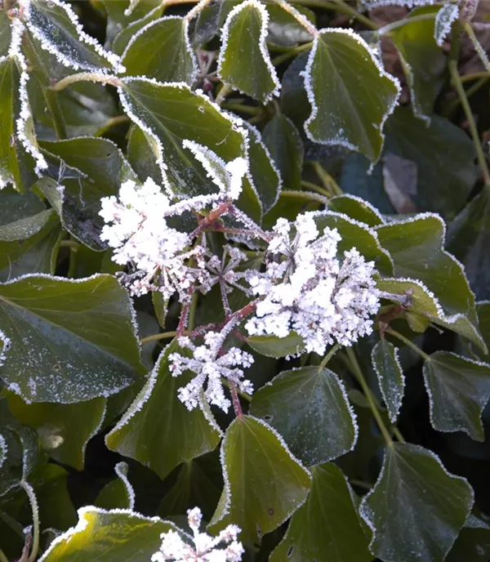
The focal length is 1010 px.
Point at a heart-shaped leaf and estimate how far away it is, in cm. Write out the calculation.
Pixel: (342, 91)
Edges: (332, 28), (371, 160)
Span in the image = √((371 - 332)² + (160 - 28)²) = 138 px
Actual span ≈ 5.3 cm
Depth = focal length · actual span / span in the image = 1010 · 5.3 / 138 = 38.8 cm
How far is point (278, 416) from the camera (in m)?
0.373
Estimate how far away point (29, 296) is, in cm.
35.6
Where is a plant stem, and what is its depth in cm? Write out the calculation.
Pixel: (367, 394)
Edges: (347, 347), (390, 444)
Span in the image = √((390 - 347)² + (444 - 347)²) = 106 px
Actual span ≈ 4.1 cm
Depth = focal length · actual span / span in the image = 1010 · 4.1 / 106 = 39.1 cm
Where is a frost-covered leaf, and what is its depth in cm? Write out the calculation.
Pixel: (169, 422)
Edges: (158, 473), (175, 342)
Span in the image = √((175 - 158)² + (473 - 342)²) = 132 px
Actual span ≈ 4.7 cm
Depth = focal length · actual span / span in the image = 1010 · 4.7 / 132 = 36.0 cm
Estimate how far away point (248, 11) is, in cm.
36.5
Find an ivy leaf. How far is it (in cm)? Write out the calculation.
Pixel: (108, 538)
Edges: (41, 556), (175, 528)
Span in the image = √((175 - 41)² + (556 - 528)²) = 137 px
Actual span ≈ 4.4 cm
Depth = focal length · actual span / span in the image = 1010 · 4.4 / 137 = 32.4 cm
